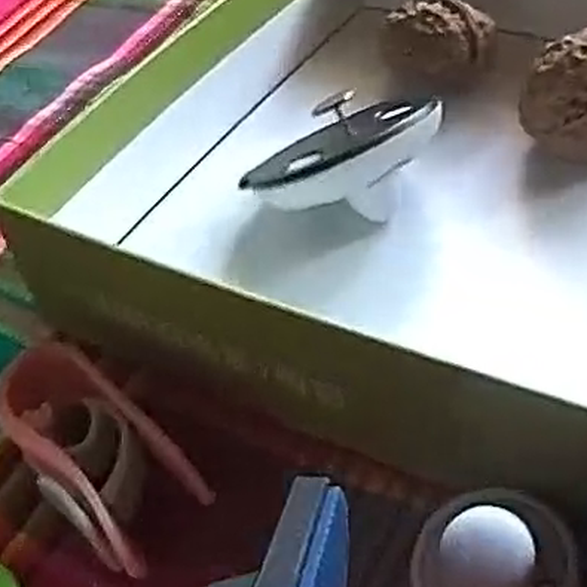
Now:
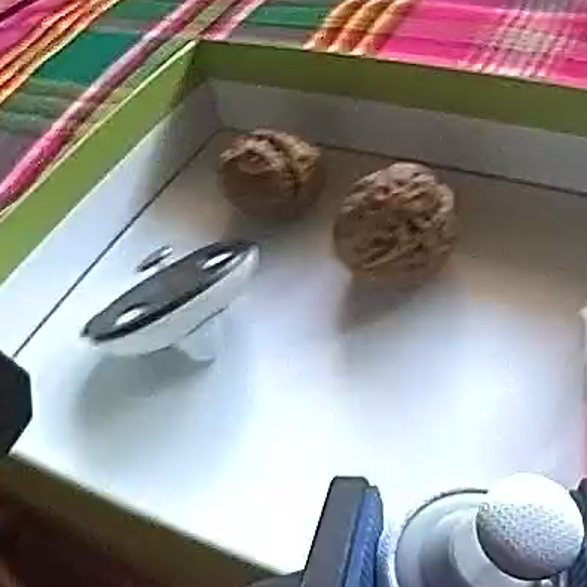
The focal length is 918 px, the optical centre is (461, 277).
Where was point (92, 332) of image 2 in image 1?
[254, 180]
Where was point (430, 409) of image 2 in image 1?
out of view
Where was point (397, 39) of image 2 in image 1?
out of view
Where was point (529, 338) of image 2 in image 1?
out of view
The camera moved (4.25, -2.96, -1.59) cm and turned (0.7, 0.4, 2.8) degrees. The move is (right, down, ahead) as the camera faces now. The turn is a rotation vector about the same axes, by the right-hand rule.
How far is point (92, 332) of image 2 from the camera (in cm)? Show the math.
In image 1: (254, 180)
Lens distortion: too large to triangulate
Depth by eye ≈ 20.6 cm
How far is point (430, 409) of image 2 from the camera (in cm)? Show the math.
In image 1: out of view, so can't triangulate
Depth by eye ≈ 20.5 cm
